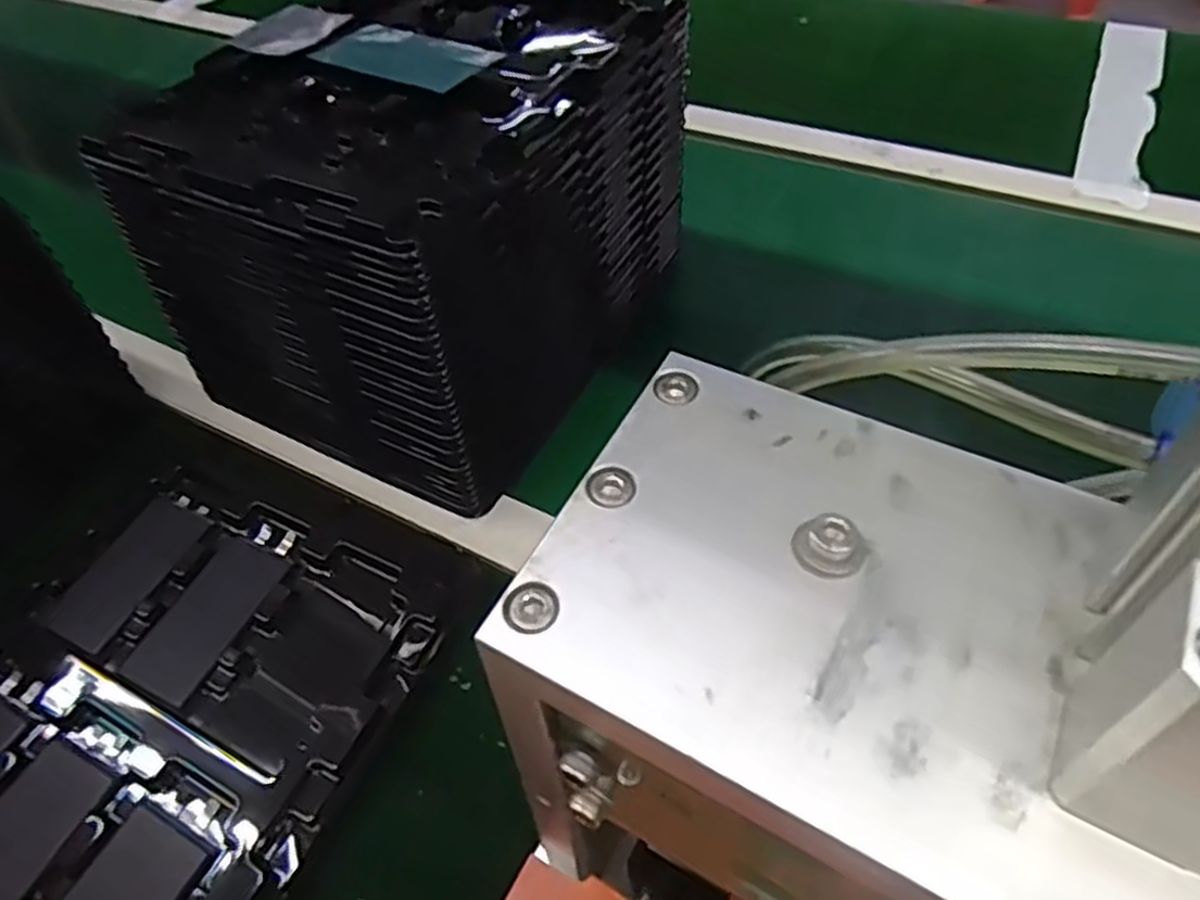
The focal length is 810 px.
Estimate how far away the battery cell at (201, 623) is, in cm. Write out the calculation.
Opposite edges: (258, 547), (145, 693)
True size ~ 9.3 cm
Size in the image = sqrt((258 - 145)**2 + (693 - 547)**2) = 185 px
Depth = focal length * true size / size in the image = 810 * 9.3 / 185 = 40.7 cm
